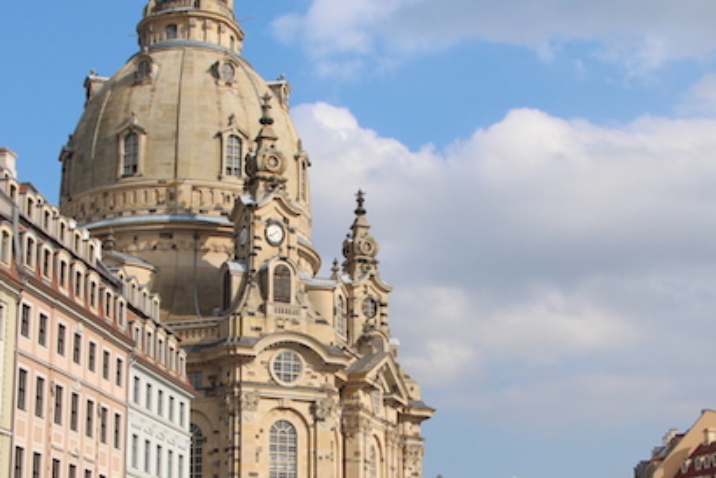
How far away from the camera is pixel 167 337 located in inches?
2937

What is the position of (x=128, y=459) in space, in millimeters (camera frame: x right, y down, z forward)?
(-9999, 9631, 65788)

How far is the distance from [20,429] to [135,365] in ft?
46.8

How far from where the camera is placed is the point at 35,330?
5508cm

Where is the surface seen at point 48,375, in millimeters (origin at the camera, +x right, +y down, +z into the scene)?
(-11441, 5051, 55827)

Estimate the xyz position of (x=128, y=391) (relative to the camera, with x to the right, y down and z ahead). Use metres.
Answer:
(-10.05, 6.68, 66.15)

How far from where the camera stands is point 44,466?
55.1 m

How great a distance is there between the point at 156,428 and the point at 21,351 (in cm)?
1813

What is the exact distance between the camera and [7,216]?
54.2m

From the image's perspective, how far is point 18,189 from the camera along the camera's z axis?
191 feet

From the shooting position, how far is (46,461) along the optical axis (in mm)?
55309

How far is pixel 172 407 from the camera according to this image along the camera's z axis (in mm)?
74418

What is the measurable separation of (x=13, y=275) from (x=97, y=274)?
1081 cm

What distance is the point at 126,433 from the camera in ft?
215

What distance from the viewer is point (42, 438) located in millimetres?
55137
